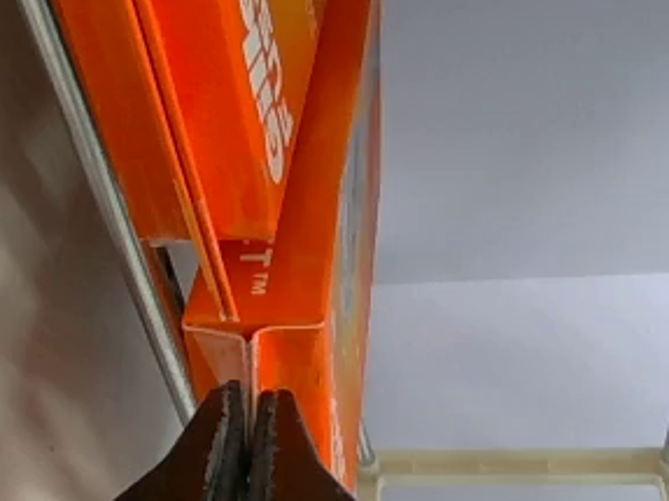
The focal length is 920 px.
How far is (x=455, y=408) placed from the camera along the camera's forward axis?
656 millimetres

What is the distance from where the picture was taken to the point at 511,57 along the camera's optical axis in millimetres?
480

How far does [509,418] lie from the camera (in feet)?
2.13

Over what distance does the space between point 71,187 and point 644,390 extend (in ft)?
1.74

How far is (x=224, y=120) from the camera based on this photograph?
0.14 m

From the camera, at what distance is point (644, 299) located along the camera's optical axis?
0.67 meters

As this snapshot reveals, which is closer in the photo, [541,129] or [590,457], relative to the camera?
[590,457]

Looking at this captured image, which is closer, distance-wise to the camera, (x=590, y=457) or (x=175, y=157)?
(x=175, y=157)

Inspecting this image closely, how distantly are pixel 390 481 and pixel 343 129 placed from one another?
0.36 meters

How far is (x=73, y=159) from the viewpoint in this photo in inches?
8.17

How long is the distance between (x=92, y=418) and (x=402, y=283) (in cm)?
49.8

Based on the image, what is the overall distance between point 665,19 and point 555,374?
0.921 ft

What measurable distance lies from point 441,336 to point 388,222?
10.9 centimetres

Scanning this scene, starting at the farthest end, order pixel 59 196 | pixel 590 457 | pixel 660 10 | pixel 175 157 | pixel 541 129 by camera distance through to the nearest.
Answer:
pixel 541 129
pixel 590 457
pixel 660 10
pixel 59 196
pixel 175 157

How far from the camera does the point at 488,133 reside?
53.4cm

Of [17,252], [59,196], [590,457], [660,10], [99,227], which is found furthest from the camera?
[590,457]

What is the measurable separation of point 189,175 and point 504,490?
546 mm

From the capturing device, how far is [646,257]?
2.171 ft

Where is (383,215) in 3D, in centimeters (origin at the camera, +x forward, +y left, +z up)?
(61.6, -3.2, 2.3)

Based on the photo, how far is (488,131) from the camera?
1.746 ft

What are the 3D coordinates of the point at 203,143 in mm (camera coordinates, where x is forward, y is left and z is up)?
(142, 20, 16)

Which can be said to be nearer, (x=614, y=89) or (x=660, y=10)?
(x=660, y=10)

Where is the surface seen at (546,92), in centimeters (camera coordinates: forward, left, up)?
(50.4, -11.4, 8.5)
